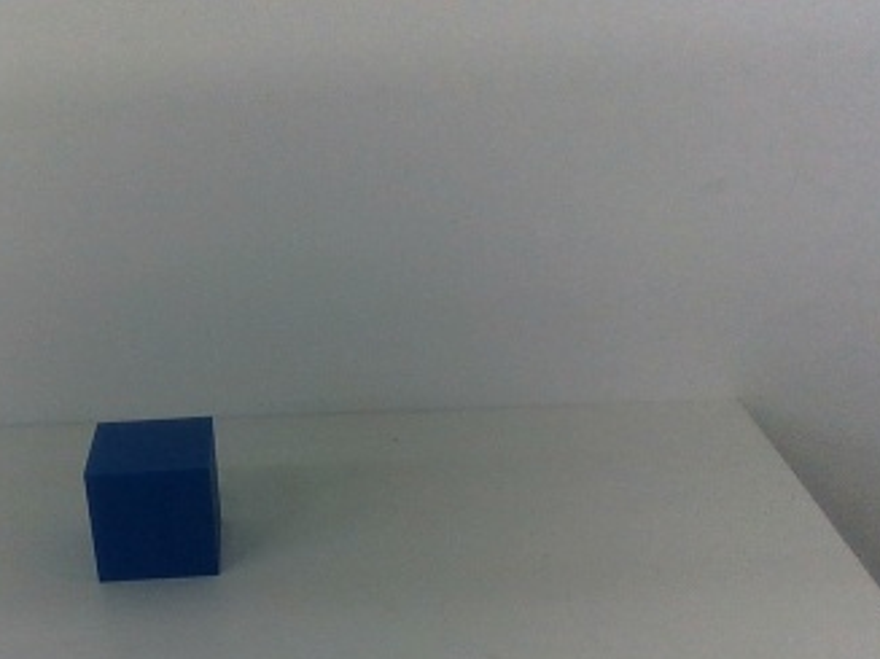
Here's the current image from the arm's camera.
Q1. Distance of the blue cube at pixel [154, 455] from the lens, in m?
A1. 0.496 metres

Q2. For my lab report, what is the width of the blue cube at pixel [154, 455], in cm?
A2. 5.1 centimetres

